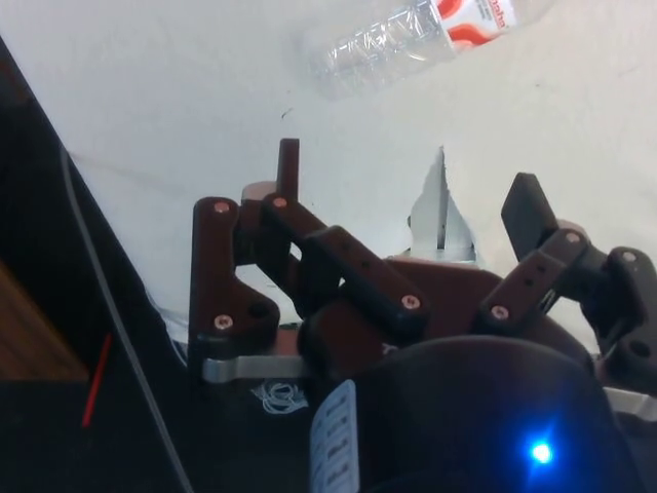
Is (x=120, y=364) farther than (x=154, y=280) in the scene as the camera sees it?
Yes

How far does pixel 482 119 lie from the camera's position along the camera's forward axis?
1.910ft

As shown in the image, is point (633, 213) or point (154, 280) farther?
point (154, 280)

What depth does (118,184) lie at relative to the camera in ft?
2.192

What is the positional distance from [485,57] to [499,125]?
0.255 ft

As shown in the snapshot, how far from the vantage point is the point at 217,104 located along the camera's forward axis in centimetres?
58.0

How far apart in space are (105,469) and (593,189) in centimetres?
82.7

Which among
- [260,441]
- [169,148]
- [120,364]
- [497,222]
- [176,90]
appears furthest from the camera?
[120,364]

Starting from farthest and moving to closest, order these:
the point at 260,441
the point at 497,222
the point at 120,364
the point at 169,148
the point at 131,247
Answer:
the point at 120,364 > the point at 260,441 > the point at 131,247 > the point at 497,222 > the point at 169,148

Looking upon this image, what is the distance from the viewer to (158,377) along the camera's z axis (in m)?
1.056

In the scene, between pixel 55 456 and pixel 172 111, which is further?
pixel 55 456

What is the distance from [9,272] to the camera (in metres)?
0.867

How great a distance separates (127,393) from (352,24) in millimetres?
791

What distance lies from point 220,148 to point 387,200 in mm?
184

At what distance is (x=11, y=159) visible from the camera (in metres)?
1.226

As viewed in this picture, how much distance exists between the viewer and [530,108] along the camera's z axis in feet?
1.874

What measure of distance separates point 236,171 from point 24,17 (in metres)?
0.228

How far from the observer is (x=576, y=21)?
1.648 feet

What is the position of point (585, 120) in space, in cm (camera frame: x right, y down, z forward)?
(23.5, -12.6, 57.9)

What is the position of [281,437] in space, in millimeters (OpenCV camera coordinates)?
(-79, 291, 1016)

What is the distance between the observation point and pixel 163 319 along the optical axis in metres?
0.880

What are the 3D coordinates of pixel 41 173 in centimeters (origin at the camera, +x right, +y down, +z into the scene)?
(-55.4, -16.2, 120.9)

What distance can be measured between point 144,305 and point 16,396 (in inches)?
14.85
